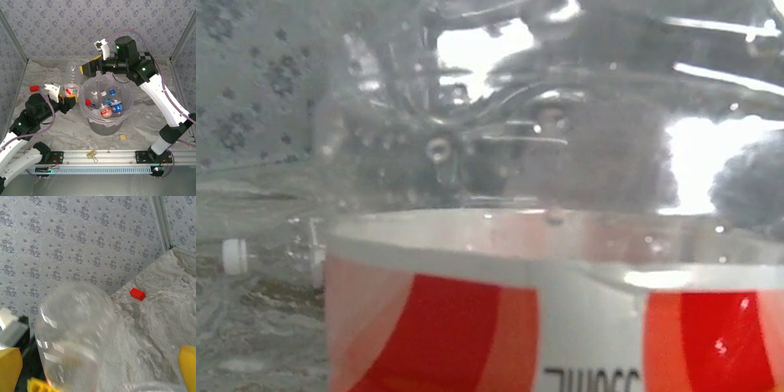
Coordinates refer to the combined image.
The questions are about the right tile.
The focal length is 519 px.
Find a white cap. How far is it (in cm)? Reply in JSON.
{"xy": [233, 253], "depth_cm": 44.4}
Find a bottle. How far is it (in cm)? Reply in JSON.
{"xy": [577, 330], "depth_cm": 5.3}
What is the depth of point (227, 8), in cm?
50.6
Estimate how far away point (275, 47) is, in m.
0.556
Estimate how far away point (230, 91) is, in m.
0.559
